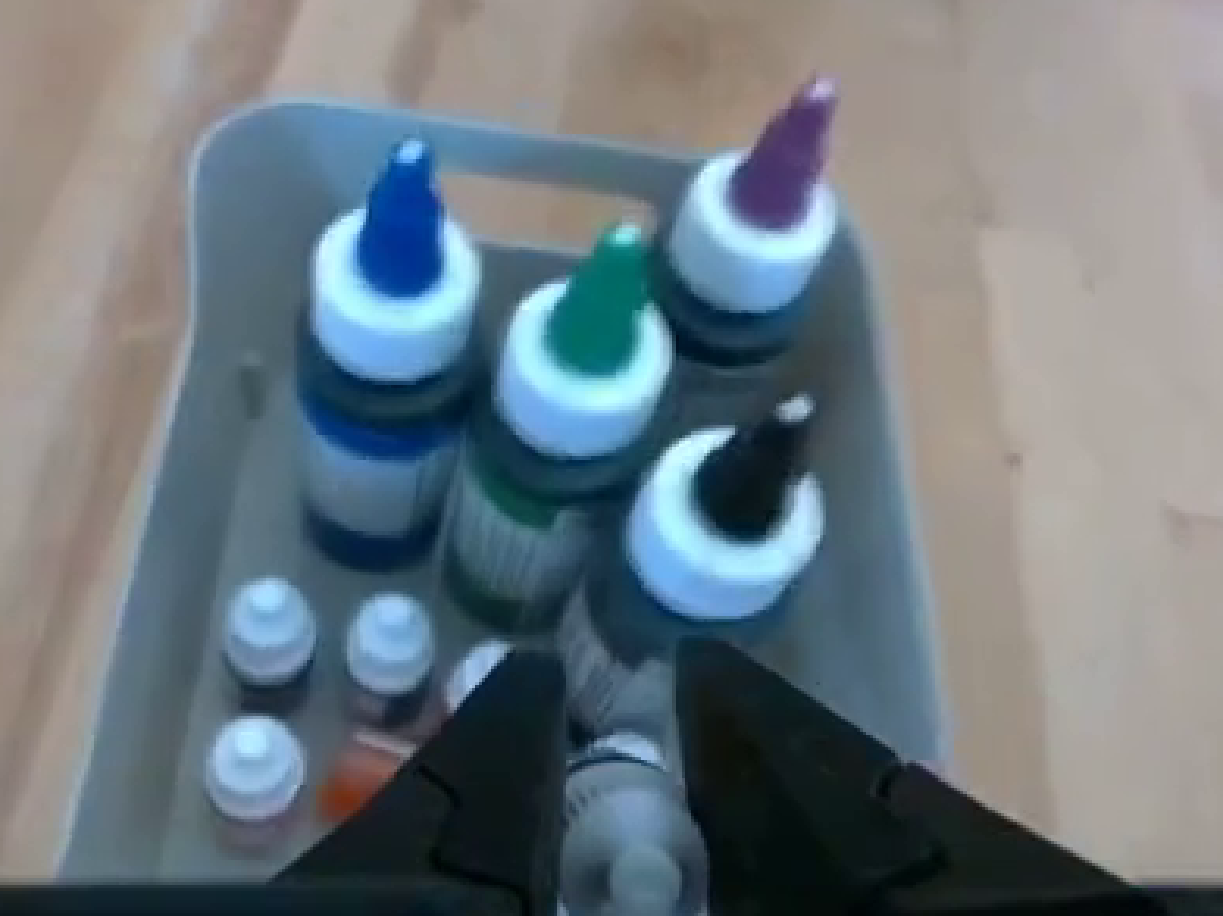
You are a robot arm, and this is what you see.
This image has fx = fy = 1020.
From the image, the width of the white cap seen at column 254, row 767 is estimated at 1.8 cm.
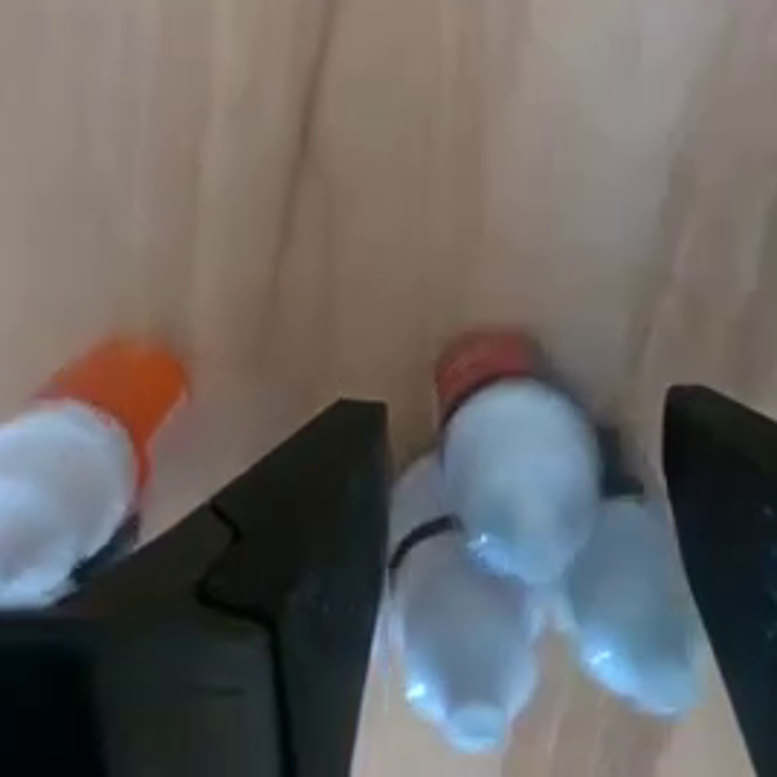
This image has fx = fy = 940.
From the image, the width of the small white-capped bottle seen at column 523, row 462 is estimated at 1.8 cm.
